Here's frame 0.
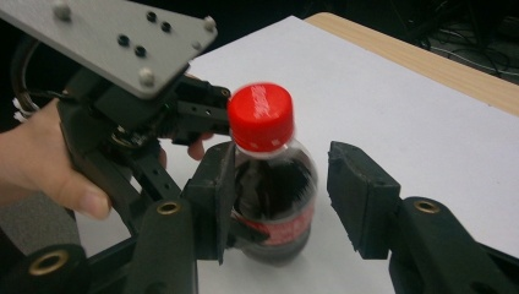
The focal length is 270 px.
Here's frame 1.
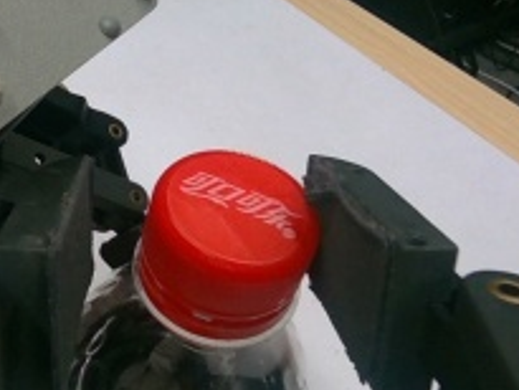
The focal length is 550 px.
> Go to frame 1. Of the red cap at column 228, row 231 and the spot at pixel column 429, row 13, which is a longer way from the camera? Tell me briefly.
Looks like the spot at pixel column 429, row 13.
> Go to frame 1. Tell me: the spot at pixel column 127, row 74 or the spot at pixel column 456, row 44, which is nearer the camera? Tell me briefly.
Closer: the spot at pixel column 127, row 74
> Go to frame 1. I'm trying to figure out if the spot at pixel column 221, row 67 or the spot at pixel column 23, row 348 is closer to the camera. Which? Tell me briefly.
The spot at pixel column 23, row 348.
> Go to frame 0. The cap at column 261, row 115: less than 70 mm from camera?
no
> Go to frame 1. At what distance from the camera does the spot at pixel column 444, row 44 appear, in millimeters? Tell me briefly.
Close to 1598 mm.
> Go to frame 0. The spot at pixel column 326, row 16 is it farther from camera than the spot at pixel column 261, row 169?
yes
